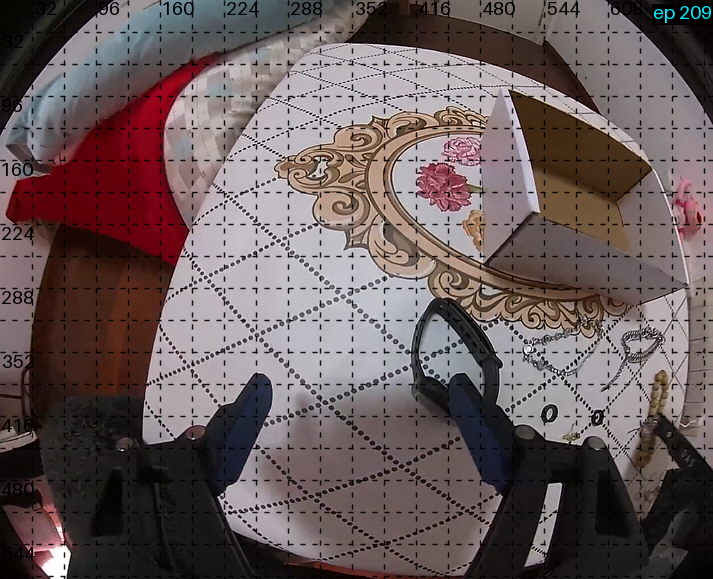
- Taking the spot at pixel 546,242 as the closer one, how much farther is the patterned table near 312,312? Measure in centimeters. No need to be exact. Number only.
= 5
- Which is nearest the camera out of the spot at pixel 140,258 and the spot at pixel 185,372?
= spot at pixel 185,372
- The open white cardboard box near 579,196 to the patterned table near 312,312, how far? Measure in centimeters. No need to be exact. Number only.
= 25
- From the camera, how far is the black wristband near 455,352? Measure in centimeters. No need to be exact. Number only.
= 16
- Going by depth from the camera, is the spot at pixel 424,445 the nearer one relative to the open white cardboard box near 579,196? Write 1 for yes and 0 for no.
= 1
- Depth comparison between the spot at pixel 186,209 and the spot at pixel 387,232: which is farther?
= spot at pixel 186,209
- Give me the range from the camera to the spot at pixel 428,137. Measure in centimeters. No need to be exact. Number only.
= 20
